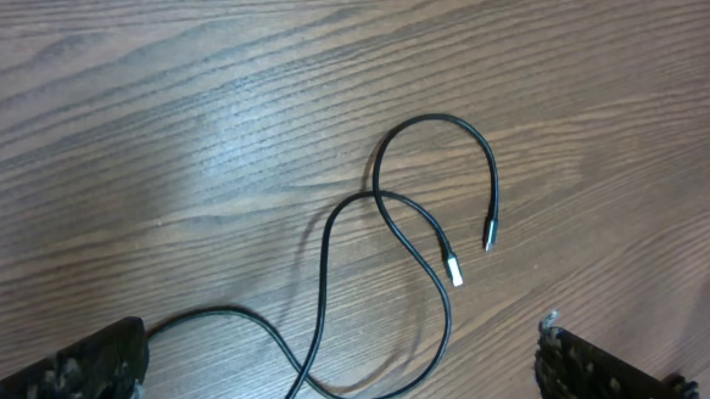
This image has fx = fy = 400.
Query: Now determine: point (161, 94) or point (655, 215), which is farther from the camera?
Result: point (655, 215)
Query: How far is point (655, 215) away from point (208, 353)? Answer in inches. Number only.
Result: 20.0
Query: Depth estimate for point (208, 353), please. Answer in inches. Number only.
Result: 11.0
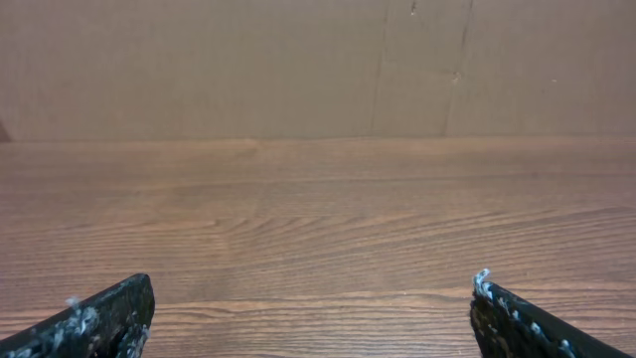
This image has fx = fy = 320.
Query: Now determine: point (606, 298) or point (337, 201), which is farther from the camera?
Result: point (337, 201)
Query: How far is point (264, 157) away from point (21, 209)? Answer in inches. Number only.
Result: 13.0
Query: Depth estimate for point (21, 209), please. Answer in inches. Number only.
Result: 16.2
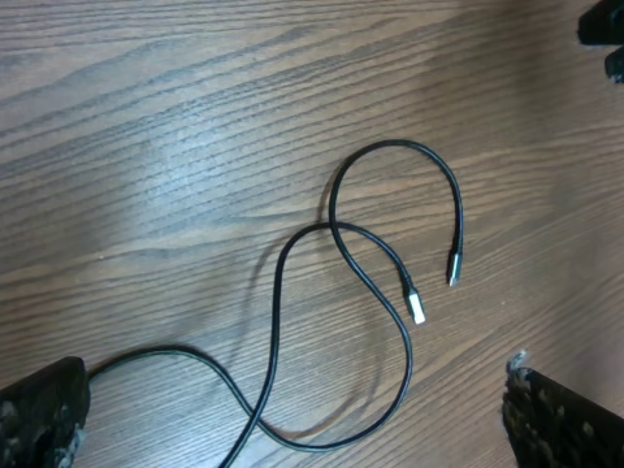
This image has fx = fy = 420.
Query: Now determine: point (73, 308) or point (564, 276), which is farther from the camera?
Result: point (564, 276)
Query: How far is point (601, 401) away from point (538, 336)? Answer in inches. Number only.
Result: 5.4
Query: Depth estimate for point (601, 401), please. Answer in inches. Number only.
Result: 18.6
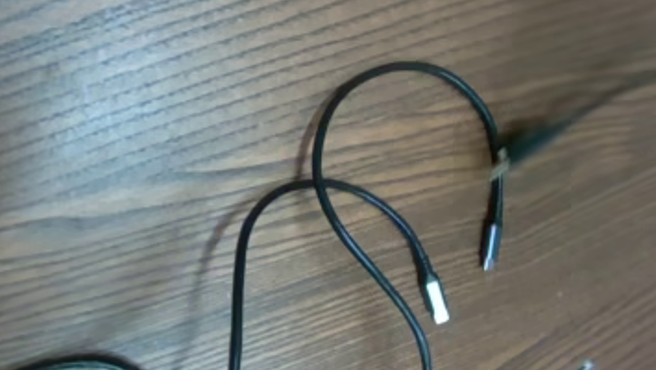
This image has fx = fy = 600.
Query: Now determine: point (547, 17) or point (289, 357), which is farther from the camera?
Result: point (547, 17)
Query: How far is point (355, 54) away from point (279, 245)? Answer in inches. Number only.
Result: 4.3
Query: Depth estimate for point (353, 278), please. Answer in inches. Number only.
Result: 13.3
